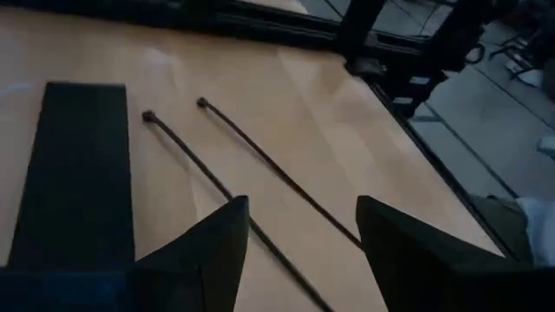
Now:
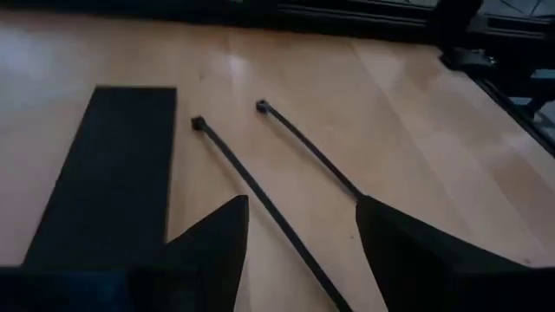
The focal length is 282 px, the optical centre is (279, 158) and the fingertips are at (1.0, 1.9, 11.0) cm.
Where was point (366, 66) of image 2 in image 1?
[287, 70]
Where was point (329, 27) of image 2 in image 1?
[255, 34]
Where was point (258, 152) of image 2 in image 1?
[203, 140]
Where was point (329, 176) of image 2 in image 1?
[260, 159]
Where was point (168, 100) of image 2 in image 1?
[120, 98]
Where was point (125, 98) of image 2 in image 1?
[79, 93]
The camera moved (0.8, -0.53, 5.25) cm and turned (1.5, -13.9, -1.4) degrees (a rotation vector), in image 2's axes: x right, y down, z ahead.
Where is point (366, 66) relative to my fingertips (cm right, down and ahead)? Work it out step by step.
Match in image 1: (287, 70)
Lens distortion: small
With the camera's turn undone = (287, 70) rotated by (-1.5, 13.9, 1.4) degrees = (359, 76)
Parallax in y = 76 - 66 = 10 px
Pixels from centre = 76 - 158 = -82 px
Depth = (focal length × move down - pixels from centre × move ahead) / parallax = (282 × (-0.53) - (-82) × 5.25) / 10 = (-149.46 - (-430.5)) / 10 = 281.04 / 10 = 28.1 cm
Right of the camera = (x - centre x) × depth / focal length = (366 - 279) × 28.1 / 282 = 8.7 cm
Down from the camera = (y - centre y) × depth / focal length = (66 - 158) × 28.1 / 282 = -9.2 cm
Offset = (right, down, depth) - fingertips = (8.7, -9.2, 28.1) - (1.0, 1.9, 11.0) = (7.7, -11.1, 17.1) cm
Between the fingers? no
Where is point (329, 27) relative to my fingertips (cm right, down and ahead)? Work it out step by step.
Match in image 1: (255, 34)
Lens distortion: small
With the camera's turn undone = (255, 34) rotated by (-1.5, 13.9, 1.4) degrees = (327, 42)
Parallax in y = 42 - 27 = 15 px
Pixels from centre = 42 - 158 = -116 px
Depth = (focal length × move down - pixels from centre × move ahead) / parallax = (282 × (-0.53) - (-116) × 5.25) / 15 = (-149.46 - (-609)) / 15 = 459.54 / 15 = 30.6 cm
Right of the camera = (x - centre x) × depth / focal length = (329 - 279) × 30.6 / 282 = 5.4 cm
Down from the camera = (y - centre y) × depth / focal length = (27 - 158) × 30.6 / 282 = -14.2 cm
Offset = (right, down, depth) - fingertips = (5.4, -14.2, 30.6) - (1.0, 1.9, 11.0) = (4.4, -16.1, 19.6) cm
Between the fingers? no
